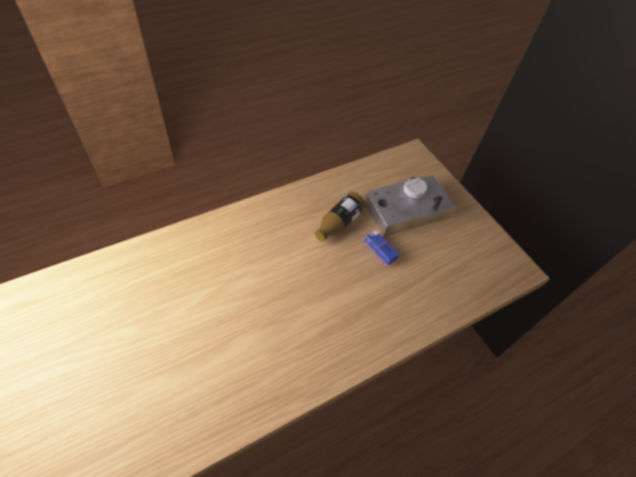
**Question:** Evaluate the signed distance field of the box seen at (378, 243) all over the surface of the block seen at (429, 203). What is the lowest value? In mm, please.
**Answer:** 18

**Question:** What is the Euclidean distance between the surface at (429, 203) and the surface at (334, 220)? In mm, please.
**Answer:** 251

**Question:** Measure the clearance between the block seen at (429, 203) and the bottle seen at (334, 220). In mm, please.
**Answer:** 17

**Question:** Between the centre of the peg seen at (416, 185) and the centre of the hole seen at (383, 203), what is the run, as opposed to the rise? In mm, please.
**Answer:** 97

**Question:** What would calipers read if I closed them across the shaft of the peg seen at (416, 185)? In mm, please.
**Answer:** 54

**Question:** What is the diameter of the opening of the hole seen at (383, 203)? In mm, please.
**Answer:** 26

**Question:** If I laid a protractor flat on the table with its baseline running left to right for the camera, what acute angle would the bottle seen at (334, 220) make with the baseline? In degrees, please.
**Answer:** 51

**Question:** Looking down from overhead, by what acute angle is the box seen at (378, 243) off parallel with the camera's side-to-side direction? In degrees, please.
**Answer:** 53

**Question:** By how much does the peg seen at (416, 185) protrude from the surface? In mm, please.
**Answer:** 16

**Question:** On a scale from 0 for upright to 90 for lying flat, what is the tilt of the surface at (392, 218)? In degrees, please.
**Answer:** 89

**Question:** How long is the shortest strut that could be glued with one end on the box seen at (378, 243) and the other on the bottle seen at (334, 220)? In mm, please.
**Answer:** 50

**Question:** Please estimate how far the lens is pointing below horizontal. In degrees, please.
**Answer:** 54

